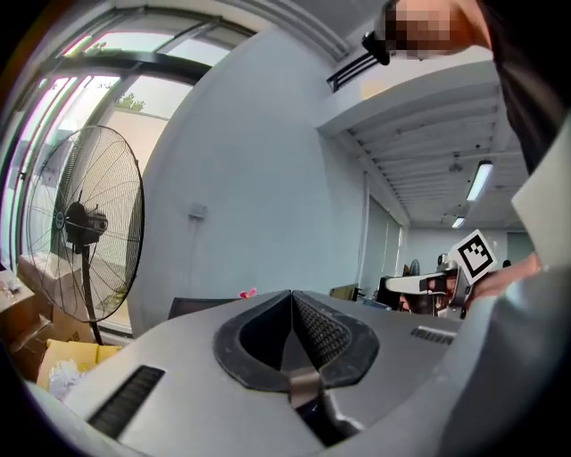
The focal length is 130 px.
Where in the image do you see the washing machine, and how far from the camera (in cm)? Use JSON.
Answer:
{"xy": [192, 306], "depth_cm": 41.7}

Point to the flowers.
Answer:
(247, 294)

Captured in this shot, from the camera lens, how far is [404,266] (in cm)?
413.8

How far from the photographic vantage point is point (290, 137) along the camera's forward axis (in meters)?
1.084

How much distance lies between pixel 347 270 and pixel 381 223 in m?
1.999

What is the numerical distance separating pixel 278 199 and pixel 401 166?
2278 millimetres

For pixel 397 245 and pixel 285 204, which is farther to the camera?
pixel 397 245

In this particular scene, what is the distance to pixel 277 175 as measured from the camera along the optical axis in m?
1.011

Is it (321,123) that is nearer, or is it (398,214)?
(321,123)

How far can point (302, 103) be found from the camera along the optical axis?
3.855 feet

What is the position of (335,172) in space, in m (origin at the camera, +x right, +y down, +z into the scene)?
(0.550, -0.645, 1.470)

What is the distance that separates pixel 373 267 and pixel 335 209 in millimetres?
2044

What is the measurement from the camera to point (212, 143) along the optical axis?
0.724 m

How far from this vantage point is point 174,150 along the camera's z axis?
589 millimetres

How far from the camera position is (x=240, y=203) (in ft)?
2.799

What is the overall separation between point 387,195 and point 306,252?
2.501m

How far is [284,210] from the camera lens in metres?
1.054

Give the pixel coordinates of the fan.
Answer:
(76,224)

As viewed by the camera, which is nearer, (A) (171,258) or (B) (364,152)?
(A) (171,258)

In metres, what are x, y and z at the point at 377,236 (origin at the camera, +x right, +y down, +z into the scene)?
(1.988, 0.217, 2.691)
